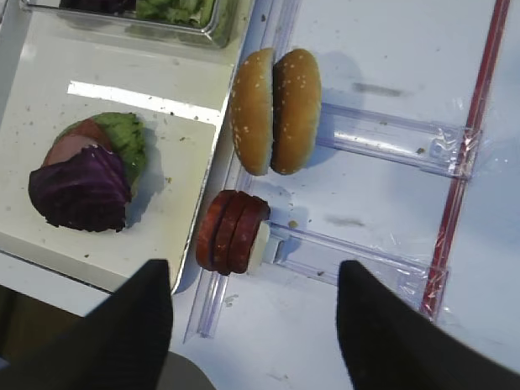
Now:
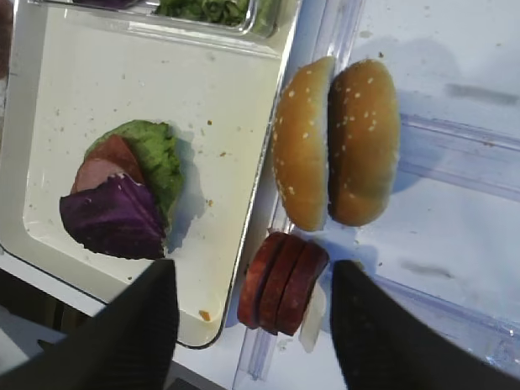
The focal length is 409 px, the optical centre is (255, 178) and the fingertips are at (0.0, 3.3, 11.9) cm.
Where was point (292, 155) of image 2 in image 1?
[247, 101]
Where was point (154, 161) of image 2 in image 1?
[123, 141]
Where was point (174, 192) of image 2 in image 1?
[138, 169]
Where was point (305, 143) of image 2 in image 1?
[257, 91]
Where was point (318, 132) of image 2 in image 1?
[266, 83]
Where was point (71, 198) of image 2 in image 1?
[43, 170]
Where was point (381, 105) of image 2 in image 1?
[309, 71]
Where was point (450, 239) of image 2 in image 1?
[361, 195]
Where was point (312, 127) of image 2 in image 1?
[262, 80]
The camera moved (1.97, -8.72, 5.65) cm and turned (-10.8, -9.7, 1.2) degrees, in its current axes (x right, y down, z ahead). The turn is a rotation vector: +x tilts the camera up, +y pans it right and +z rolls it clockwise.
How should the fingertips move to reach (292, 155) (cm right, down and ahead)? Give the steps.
Same point in image 1: (247, 101)
Lens distortion: small
With the camera's turn undone = (247, 101) rotated by (10.8, 9.7, -1.2) degrees = (316, 15)
Parallax in y = 15 − 155 = -140 px
Pixels from centre = 15 − 178 = -163 px
Depth = (focal length × move down − pixels from centre × move ahead) ÷ parallax = (409 × (-8.72) − (-163) × 5.65) ÷ (-140) = (-3566.48 − (-920.95)) ÷ (-140) = -2645.53 ÷ (-140) = 18.9 cm
Right of the camera = (x − centre x) × depth ÷ focal length = (292 − 255) × 18.9 ÷ 409 = 1.7 cm
Down from the camera = (y − centre y) × depth ÷ focal length = (155 − 178) × 18.9 ÷ 409 = -1.1 cm
From the fingertips = (right, down, depth) − fingertips = (1.7, -1.1, 18.9) − (0.0, 3.3, 11.9) = (1.7, -4.4, 7.0) cm
Between the fingers? no
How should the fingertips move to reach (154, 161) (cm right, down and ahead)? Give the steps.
Same point in image 1: (123, 141)
Lens distortion: small
With the camera's turn undone = (123, 141) rotated by (10.8, 9.7, -1.2) degrees = (192, 66)
Parallax in y = 66 − 161 = -95 px
Pixels from centre = 66 − 178 = -112 px
Depth = (focal length × move down − pixels from centre × move ahead) ÷ parallax = (409 × (-8.72) − (-112) × 5.65) ÷ (-95) = (-3566.48 − (-632.8)) ÷ (-95) = -2933.68 ÷ (-95) = 30.9 cm
Right of the camera ≈ -7.5 cm
Down from the camera ≈ -1.2 cm
From the fingertips = (right, down, depth) − fingertips = (-7.5, -1.2, 30.9) − (0.0, 3.3, 11.9) = (-7.5, -4.5, 19.0) cm
Between the fingers? no
